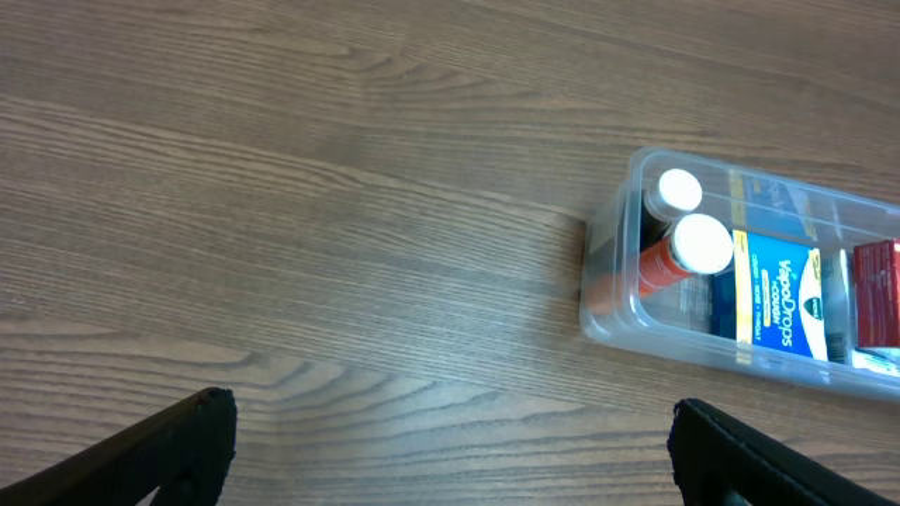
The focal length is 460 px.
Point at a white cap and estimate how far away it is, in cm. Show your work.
Pixel: (672, 197)
Edges: (653, 216), (694, 175)
Size in the image = sqrt((694 - 653)**2 + (216 - 175)**2) = 58 px
Actual size ~ 3.6 cm
Depth = focal length * actual size / size in the image = 460 * 3.6 / 58 = 28.6 cm
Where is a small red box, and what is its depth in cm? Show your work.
Pixel: (876, 257)
Edges: (876, 243), (876, 346)
Size in the image = 346 - 243 = 103 px
Actual size ~ 8.1 cm
Depth = focal length * actual size / size in the image = 460 * 8.1 / 103 = 36.2 cm
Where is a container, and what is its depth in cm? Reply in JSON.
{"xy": [767, 204], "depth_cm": 34.6}
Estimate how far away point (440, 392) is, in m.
0.338
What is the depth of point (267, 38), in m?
0.410
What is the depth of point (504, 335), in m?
0.359
